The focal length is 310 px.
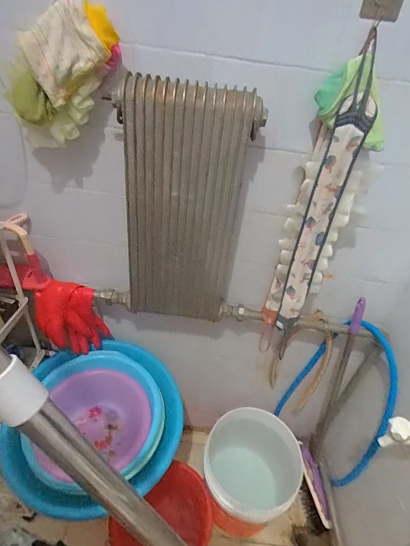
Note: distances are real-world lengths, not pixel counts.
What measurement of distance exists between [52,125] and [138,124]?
166mm

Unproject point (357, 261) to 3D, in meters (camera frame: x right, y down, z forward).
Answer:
(0.405, -0.030, 0.837)

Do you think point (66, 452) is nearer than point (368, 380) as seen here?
Yes

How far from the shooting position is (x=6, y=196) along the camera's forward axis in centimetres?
80.6

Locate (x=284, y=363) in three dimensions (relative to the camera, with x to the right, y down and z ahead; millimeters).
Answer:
(274, 311, 1078)

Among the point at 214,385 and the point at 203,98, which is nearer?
the point at 203,98

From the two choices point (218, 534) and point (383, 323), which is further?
point (218, 534)

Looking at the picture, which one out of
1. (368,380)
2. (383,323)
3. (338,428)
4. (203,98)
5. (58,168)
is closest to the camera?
(203,98)

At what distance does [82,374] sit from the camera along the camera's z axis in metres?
0.908

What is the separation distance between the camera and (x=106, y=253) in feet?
3.129

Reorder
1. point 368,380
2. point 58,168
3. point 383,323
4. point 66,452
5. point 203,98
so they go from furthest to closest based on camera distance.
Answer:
point 368,380, point 383,323, point 58,168, point 203,98, point 66,452

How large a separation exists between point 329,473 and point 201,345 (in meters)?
0.625

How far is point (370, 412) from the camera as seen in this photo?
960 millimetres

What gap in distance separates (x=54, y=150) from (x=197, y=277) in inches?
17.05

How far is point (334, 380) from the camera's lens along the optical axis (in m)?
1.050

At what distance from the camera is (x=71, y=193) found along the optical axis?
76.8 centimetres

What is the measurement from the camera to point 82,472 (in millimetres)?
233

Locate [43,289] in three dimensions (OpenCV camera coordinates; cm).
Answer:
(-43.5, 4.6, 84.9)

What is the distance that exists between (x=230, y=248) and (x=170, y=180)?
21.8 centimetres

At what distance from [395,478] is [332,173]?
791 millimetres

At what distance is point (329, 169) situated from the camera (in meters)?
0.621

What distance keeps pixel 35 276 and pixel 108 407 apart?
0.433 m

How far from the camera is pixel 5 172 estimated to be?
2.492 feet
